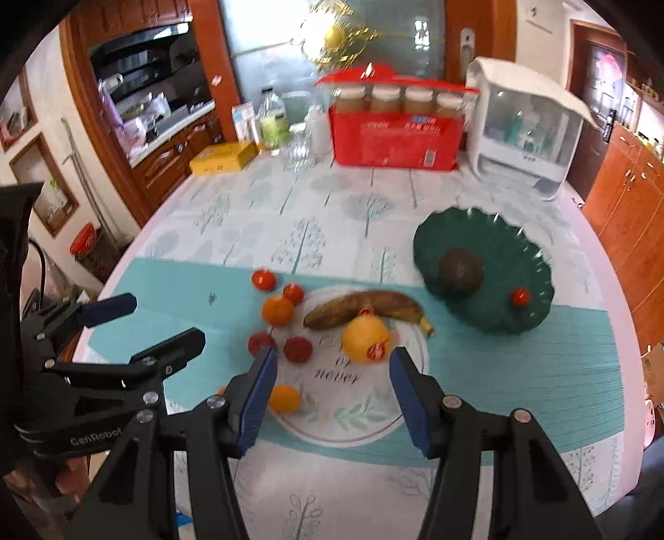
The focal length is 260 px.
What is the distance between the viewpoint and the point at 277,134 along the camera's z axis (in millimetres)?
584

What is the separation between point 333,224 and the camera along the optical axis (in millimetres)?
427

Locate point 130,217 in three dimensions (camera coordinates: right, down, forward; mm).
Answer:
(-1158, -391, 1064)

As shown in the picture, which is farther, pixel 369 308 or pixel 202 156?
pixel 202 156

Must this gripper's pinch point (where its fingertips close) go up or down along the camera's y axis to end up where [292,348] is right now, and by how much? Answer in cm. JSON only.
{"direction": "down", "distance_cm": 3.4}

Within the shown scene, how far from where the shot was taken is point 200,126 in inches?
55.02

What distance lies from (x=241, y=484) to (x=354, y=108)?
0.623m

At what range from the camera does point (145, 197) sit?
3.498ft

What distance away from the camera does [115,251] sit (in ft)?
3.558

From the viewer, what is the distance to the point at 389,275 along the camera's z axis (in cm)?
35.4

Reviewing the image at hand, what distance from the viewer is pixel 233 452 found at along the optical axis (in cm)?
6.4

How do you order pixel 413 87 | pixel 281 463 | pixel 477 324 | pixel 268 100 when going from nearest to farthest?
pixel 281 463
pixel 477 324
pixel 413 87
pixel 268 100

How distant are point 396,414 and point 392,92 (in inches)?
21.14

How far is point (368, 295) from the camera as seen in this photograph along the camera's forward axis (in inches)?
11.74

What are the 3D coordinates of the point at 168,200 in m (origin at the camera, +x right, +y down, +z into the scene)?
(-0.459, -0.236, 0.571)

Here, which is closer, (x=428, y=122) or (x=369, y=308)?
(x=369, y=308)

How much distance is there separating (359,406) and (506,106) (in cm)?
60.2

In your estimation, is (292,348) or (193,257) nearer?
(292,348)

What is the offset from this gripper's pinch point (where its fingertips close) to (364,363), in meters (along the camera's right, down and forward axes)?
(0.032, 0.046, 0.132)

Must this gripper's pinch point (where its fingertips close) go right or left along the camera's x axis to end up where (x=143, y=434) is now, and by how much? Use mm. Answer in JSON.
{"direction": "left", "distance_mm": 62}

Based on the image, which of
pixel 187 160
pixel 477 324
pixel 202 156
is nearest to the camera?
pixel 477 324

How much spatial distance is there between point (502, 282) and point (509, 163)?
0.999ft

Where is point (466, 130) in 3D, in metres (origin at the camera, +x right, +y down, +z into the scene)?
(0.343, -0.397, 0.495)

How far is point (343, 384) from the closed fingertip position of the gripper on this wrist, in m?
0.161

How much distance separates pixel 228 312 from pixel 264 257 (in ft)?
0.354

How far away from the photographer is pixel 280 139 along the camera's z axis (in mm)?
599

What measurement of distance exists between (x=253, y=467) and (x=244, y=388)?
21.6 centimetres
